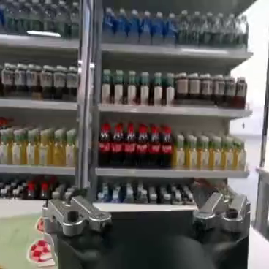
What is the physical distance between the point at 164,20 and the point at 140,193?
1015 mm

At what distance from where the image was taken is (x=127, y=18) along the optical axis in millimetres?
1417

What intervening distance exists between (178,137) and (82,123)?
1.778 feet

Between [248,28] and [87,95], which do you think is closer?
[87,95]

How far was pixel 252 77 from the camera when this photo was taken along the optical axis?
190.2 cm

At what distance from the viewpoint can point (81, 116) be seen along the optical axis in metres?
1.25

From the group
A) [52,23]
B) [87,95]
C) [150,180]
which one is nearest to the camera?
[87,95]

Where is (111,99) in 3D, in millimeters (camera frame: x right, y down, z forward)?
(-133, -201, 1417)

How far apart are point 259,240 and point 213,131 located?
132.4 cm

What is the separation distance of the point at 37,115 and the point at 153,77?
80.0cm

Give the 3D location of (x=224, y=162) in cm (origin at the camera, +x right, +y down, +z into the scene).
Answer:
(52.0, 15.9, 139.1)

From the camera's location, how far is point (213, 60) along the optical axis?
4.880 feet

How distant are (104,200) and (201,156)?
60.7 centimetres

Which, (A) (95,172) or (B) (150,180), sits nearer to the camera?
(A) (95,172)

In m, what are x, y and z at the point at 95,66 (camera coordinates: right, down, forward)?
(-0.213, -0.372, 1.331)

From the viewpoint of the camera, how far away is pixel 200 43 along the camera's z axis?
1450 millimetres

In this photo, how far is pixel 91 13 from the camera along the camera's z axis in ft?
4.25

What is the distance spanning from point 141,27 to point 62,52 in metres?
0.49

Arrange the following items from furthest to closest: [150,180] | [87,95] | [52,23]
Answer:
[150,180], [52,23], [87,95]

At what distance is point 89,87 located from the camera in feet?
4.16

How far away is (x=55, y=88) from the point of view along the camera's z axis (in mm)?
1387

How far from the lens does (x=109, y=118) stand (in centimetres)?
160.9

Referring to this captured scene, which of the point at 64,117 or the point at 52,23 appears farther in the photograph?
the point at 64,117
